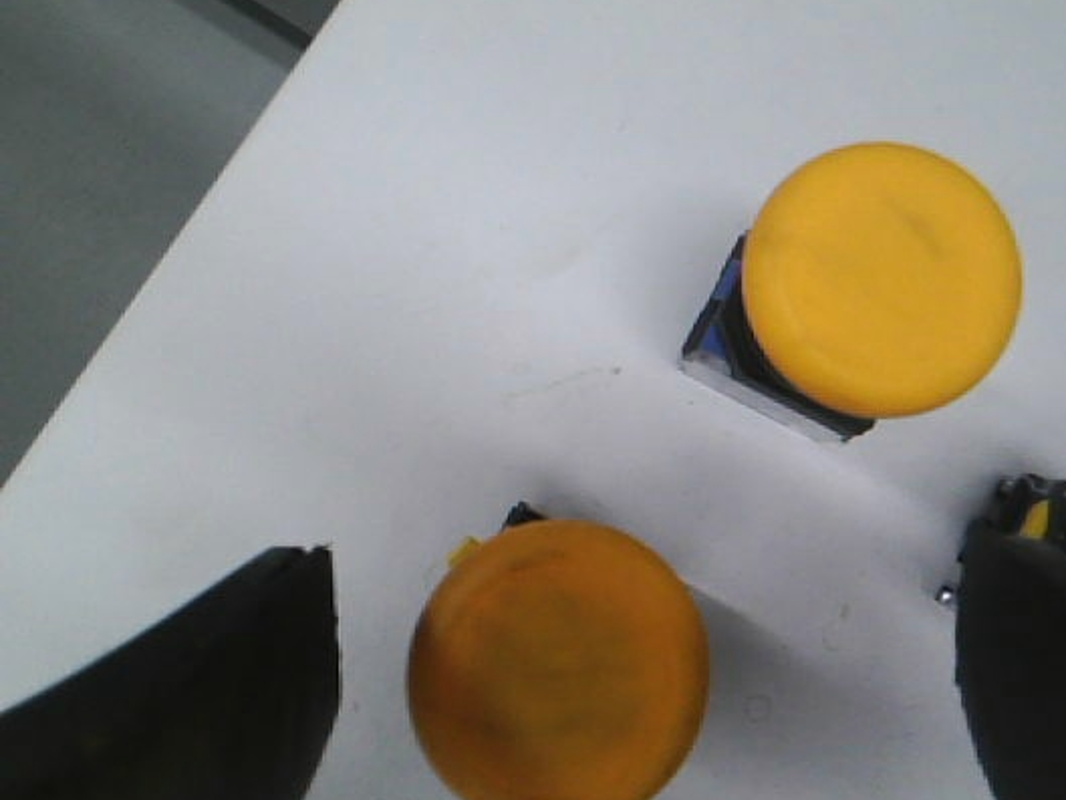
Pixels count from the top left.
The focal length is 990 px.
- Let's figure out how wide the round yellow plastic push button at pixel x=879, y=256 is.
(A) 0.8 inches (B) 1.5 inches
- B
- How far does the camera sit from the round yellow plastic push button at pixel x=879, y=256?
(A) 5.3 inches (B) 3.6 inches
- A
